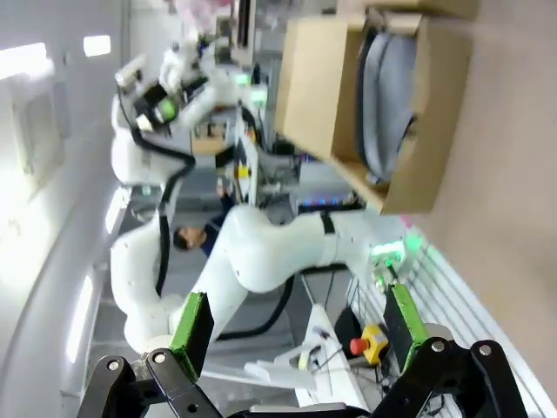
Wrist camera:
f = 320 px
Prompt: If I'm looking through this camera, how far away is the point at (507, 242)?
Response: 0.9 feet

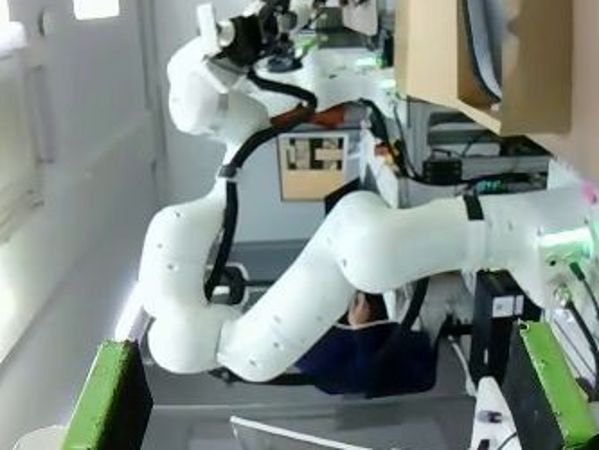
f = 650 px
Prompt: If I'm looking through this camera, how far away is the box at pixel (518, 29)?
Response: 2.1 feet

